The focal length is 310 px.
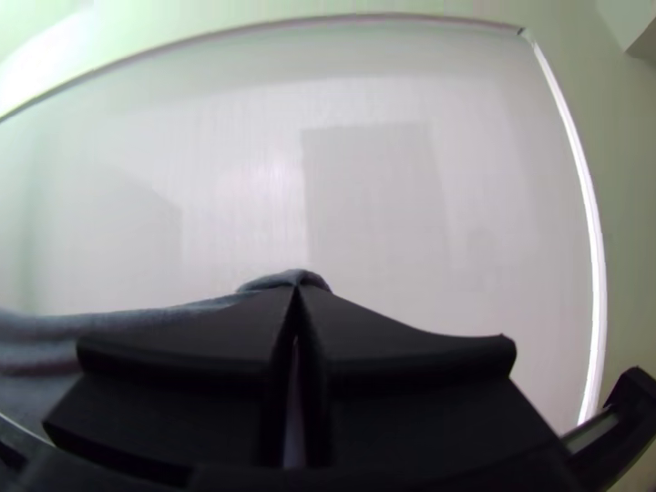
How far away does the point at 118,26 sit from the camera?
0.581 meters

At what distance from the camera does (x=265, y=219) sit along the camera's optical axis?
0.541 metres

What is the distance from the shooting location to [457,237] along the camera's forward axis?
0.540 meters

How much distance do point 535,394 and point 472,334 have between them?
240 mm

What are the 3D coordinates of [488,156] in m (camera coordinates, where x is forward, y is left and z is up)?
(0.552, -0.328, 0.169)

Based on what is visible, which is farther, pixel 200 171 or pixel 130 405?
pixel 200 171

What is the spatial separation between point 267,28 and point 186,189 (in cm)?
40.9

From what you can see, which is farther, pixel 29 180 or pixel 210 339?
pixel 29 180

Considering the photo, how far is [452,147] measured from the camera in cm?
55.2

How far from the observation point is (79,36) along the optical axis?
0.582 m

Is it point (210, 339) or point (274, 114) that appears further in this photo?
point (274, 114)

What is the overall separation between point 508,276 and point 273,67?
0.633m

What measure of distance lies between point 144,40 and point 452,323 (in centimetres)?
96.4

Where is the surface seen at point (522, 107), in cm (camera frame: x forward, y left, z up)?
(56.4, -45.5, 29.5)

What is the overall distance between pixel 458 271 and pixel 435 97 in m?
0.346

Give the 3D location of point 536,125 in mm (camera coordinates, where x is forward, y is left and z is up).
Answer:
(561, -486, 254)

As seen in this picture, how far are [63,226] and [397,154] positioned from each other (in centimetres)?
75.6

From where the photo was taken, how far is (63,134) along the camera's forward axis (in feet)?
1.831

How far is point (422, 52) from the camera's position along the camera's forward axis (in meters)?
0.571

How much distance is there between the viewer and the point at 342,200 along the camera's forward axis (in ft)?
1.783

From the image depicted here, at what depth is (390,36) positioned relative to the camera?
57.3 cm
